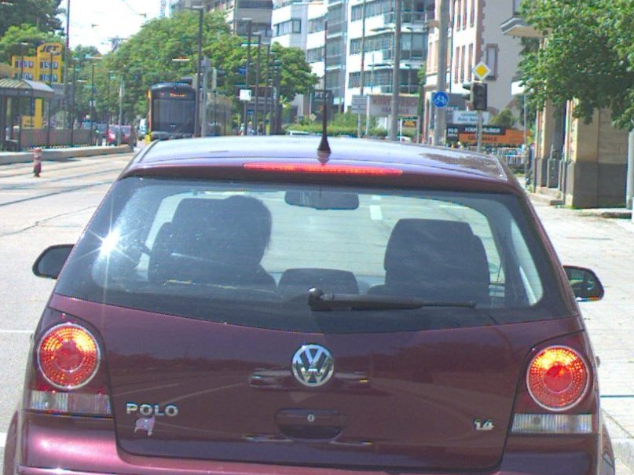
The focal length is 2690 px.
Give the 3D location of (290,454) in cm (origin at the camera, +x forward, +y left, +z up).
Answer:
(677, 7, -54)

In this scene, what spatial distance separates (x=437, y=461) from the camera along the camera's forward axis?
22.1 ft

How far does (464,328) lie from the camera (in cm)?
679

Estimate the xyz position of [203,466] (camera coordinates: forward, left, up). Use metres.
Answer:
(6.78, 0.28, -0.57)

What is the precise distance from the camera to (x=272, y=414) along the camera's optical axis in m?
6.73

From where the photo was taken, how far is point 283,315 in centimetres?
686

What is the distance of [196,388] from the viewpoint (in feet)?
22.2

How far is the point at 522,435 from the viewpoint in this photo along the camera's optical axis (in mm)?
6793

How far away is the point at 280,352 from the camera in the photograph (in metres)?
6.78

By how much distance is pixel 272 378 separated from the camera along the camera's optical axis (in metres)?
6.75

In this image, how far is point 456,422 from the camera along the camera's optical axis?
6735 millimetres

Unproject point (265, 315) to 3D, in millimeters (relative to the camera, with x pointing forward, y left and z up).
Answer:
(6912, 132, -198)
